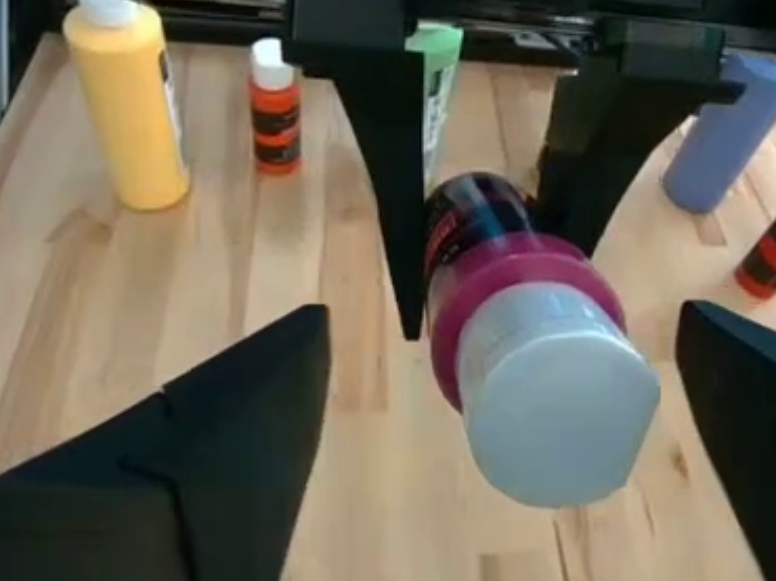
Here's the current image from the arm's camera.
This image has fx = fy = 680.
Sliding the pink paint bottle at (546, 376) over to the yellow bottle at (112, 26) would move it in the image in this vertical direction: up.
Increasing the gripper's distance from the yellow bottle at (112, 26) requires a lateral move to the right.
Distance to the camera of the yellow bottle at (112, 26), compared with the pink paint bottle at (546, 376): farther.
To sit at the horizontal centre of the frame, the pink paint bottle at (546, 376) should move left.
